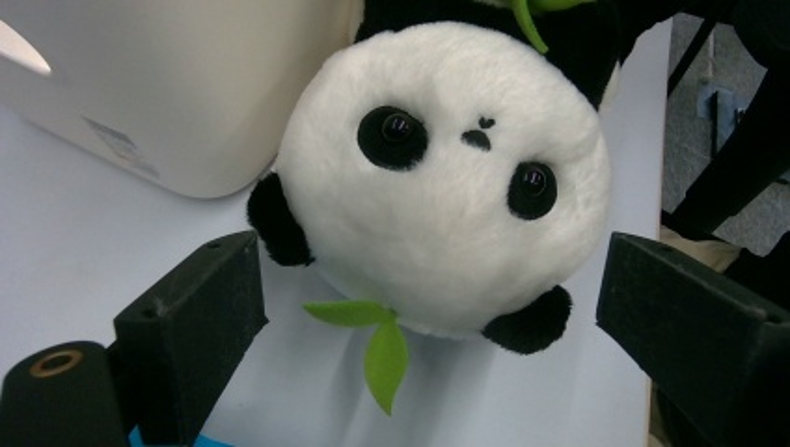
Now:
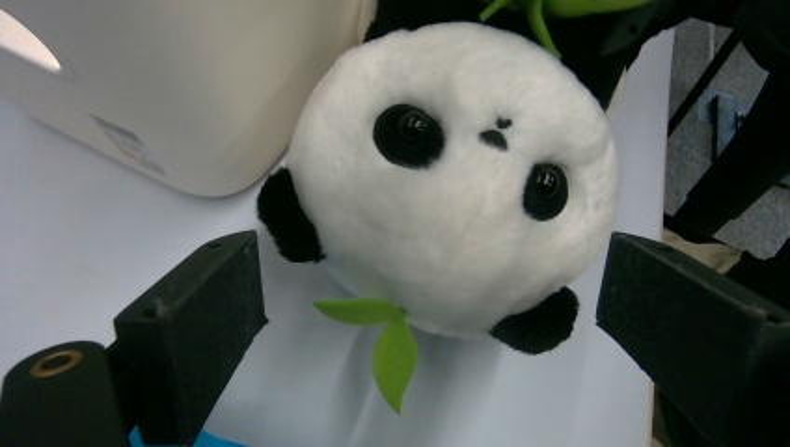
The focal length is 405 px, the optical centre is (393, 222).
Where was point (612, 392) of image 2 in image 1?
[607, 391]
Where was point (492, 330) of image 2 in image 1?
[483, 330]
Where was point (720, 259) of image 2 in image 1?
[718, 257]
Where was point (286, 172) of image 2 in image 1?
[274, 176]
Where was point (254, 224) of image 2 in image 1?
[249, 226]
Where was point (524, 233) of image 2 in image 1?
[510, 233]
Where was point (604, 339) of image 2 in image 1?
[602, 339]
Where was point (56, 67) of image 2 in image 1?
[46, 70]
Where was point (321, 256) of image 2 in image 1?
[310, 259]
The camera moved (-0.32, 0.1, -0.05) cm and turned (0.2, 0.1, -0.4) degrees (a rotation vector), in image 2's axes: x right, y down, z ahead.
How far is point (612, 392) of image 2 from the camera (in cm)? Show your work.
Match in image 1: (607, 391)
Lens distortion: small
With the camera's turn undone = (607, 391) rotated by (-0.2, -0.1, 0.4) degrees = (605, 394)
Shift in x = 605 − 612 = -7 px, too small to triangulate
Estimated depth ≈ 20.1 cm
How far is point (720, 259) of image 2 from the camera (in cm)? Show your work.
Match in image 1: (718, 257)
Lens distortion: small
With the camera's turn undone = (718, 257) rotated by (-0.2, -0.1, 0.4) degrees = (717, 261)
Shift in x = 717 − 720 = -3 px, too small to triangulate
Estimated depth ≈ 37.1 cm
